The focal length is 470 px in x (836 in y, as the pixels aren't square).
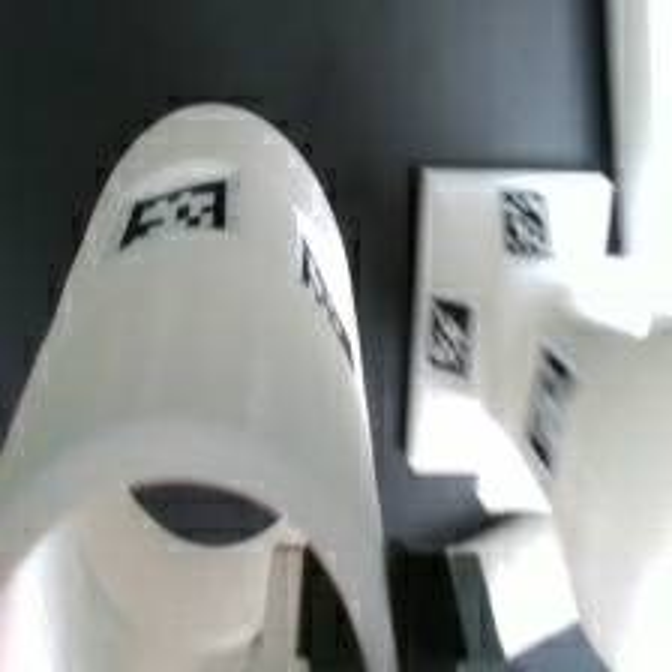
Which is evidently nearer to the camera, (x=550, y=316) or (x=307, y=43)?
(x=550, y=316)

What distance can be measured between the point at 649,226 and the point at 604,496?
0.131 metres

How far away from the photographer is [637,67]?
20.8cm

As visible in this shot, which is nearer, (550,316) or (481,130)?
(550,316)

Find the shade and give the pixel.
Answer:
[211, 361]

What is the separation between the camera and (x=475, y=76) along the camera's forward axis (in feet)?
0.730

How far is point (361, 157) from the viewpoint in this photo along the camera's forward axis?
22.3cm

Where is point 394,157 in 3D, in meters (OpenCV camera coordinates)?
(0.025, -0.046, 0.225)

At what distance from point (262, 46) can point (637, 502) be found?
174 mm

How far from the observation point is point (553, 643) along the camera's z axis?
0.270 meters

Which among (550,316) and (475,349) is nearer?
(550,316)

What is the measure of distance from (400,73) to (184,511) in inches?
6.34

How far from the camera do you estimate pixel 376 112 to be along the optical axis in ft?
0.726

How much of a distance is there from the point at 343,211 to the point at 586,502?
0.132 m

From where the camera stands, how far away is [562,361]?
0.509ft

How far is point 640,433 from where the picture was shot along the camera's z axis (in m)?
0.115

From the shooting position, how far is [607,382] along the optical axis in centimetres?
12.9

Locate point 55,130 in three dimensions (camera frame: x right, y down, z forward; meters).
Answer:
(-0.127, -0.050, 0.211)
